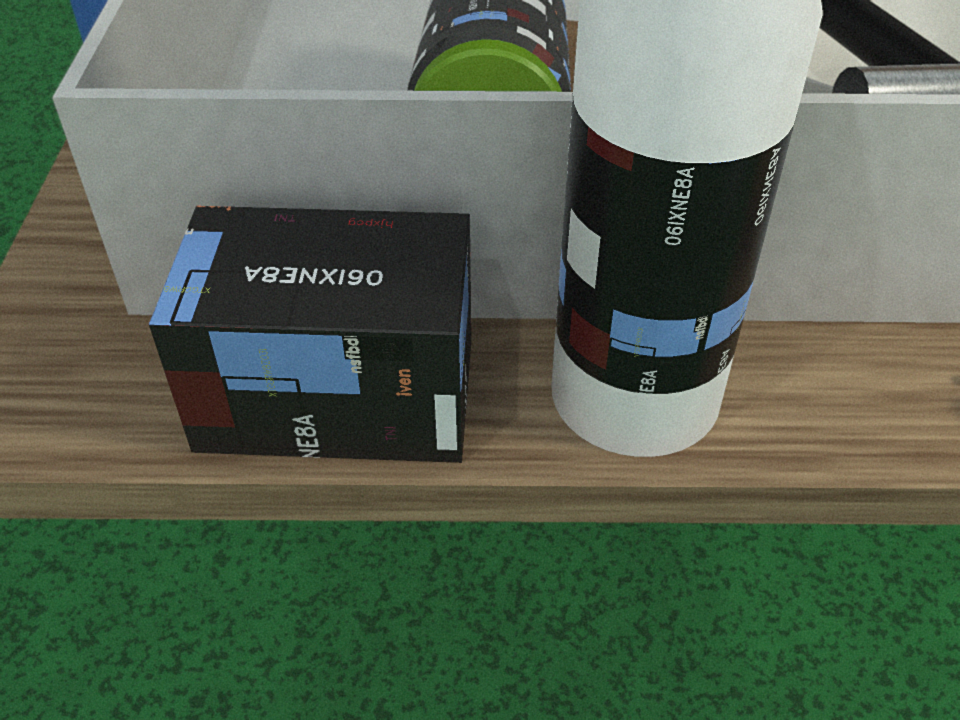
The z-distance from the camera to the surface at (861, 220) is 44.0 centimeters.
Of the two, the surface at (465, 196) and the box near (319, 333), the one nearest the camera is the box near (319, 333).
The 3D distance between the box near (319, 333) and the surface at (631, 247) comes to 11.8 centimeters.
